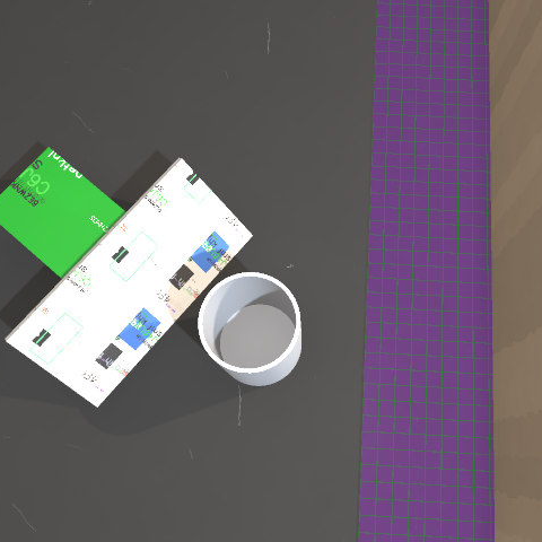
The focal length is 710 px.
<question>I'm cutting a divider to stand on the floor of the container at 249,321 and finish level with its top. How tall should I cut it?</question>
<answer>3in.</answer>
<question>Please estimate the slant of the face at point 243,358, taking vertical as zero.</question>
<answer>90 deg.</answer>
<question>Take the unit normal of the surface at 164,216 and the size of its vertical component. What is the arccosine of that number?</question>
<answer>43 deg.</answer>
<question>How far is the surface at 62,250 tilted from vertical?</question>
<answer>90 deg.</answer>
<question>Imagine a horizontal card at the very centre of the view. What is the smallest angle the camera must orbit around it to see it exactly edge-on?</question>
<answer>75 deg.</answer>
